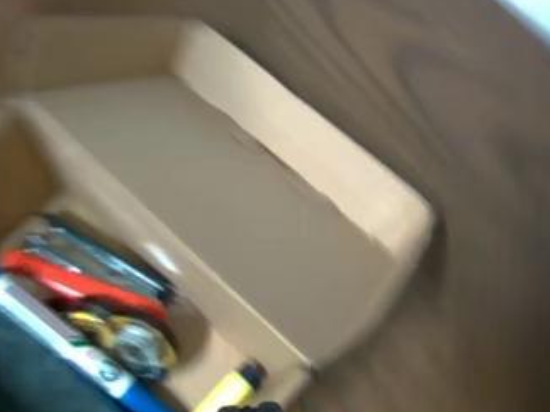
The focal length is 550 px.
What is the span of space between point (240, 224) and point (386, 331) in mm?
131

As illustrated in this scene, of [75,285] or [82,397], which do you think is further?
[75,285]

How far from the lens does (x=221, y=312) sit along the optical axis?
0.923 ft

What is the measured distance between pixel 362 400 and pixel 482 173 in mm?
185

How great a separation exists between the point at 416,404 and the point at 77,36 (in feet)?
0.937

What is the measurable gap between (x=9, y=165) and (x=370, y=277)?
205 mm

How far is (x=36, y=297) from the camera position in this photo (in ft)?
0.963

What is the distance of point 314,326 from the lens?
25.2cm

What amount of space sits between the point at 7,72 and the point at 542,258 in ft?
1.288

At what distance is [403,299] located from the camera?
1.180ft

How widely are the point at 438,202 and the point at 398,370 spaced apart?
0.397 feet

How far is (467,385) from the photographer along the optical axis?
34.4 centimetres

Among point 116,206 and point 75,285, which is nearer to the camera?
point 116,206

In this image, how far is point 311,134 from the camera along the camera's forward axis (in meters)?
0.355

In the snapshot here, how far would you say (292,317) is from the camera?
9.85 inches

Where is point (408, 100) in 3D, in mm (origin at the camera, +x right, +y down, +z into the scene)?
(98, -77, 417)

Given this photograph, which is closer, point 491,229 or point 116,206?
point 116,206

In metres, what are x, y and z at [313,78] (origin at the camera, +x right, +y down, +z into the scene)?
(0.027, -0.093, 0.413)

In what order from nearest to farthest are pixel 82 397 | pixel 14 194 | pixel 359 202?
1. pixel 82 397
2. pixel 14 194
3. pixel 359 202

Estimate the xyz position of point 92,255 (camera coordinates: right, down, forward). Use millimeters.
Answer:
(-109, 30, 324)

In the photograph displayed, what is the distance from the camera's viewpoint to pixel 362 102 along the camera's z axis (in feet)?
1.348

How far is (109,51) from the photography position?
0.996ft

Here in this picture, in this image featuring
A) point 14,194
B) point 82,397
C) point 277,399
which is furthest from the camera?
point 14,194
